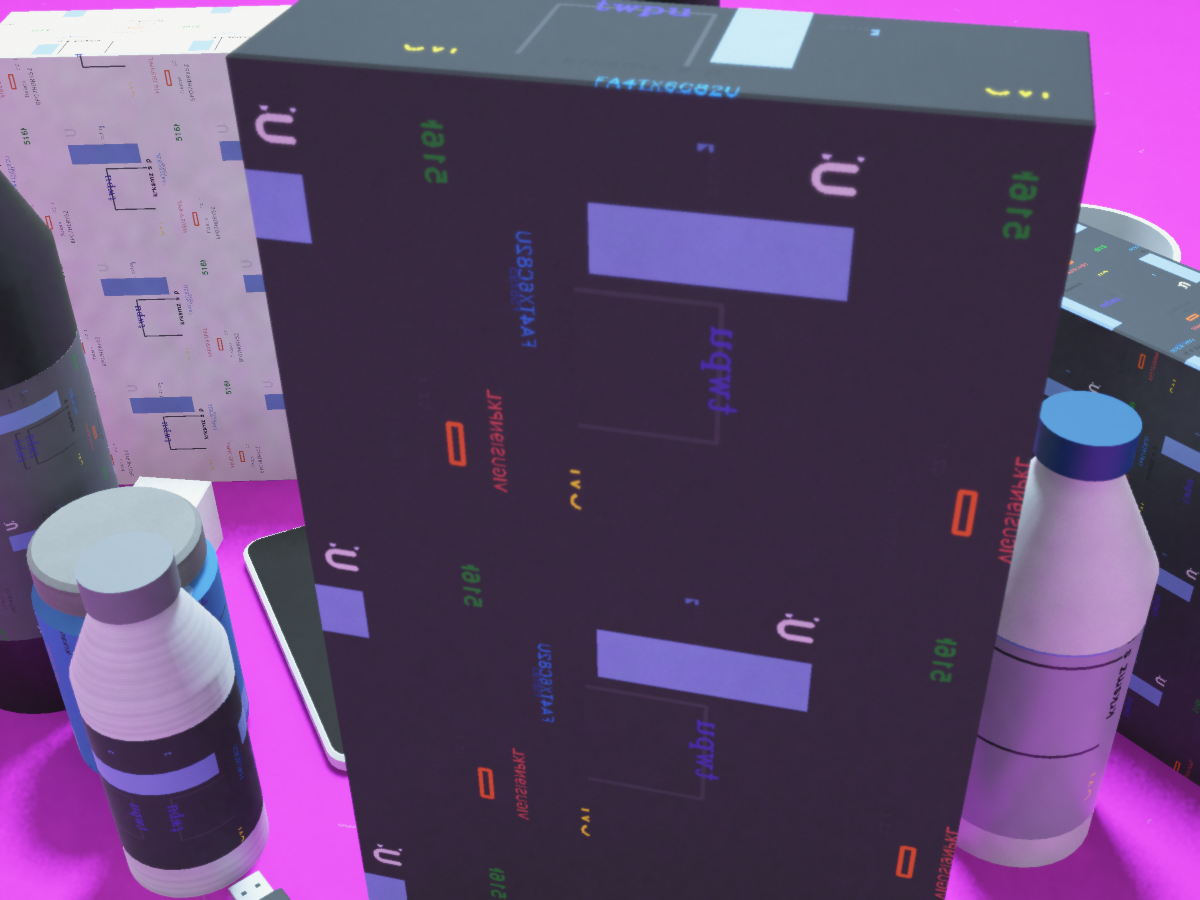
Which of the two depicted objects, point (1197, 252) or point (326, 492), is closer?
point (326, 492)

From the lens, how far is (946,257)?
297 mm

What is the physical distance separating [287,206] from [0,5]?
1149 mm

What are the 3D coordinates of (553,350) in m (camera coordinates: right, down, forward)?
(-0.011, -0.023, 0.335)

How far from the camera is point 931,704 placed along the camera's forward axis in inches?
14.51

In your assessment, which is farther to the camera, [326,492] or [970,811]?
[970,811]

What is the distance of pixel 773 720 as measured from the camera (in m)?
0.386

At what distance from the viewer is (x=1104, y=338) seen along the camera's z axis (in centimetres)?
49.2

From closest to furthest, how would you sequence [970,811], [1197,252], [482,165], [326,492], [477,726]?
[482,165] → [326,492] → [477,726] → [970,811] → [1197,252]

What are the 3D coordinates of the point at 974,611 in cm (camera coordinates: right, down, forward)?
(9.1, 3.9, 34.8)

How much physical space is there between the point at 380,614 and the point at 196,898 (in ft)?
0.558

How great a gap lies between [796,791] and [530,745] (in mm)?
78

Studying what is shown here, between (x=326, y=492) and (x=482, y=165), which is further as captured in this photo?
(x=326, y=492)

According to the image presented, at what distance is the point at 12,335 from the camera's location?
0.489 m

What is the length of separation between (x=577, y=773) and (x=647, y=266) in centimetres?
17.0

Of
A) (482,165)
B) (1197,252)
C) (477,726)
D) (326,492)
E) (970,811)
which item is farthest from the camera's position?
(1197,252)

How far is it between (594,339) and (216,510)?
1.219ft

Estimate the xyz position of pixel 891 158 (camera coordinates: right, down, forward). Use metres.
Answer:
(0.059, -0.059, 0.288)

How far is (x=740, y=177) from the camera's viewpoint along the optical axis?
0.980ft

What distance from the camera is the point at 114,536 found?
456 millimetres

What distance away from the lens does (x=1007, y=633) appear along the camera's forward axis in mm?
453

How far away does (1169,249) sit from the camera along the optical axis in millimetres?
651

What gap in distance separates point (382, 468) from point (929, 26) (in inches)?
6.74
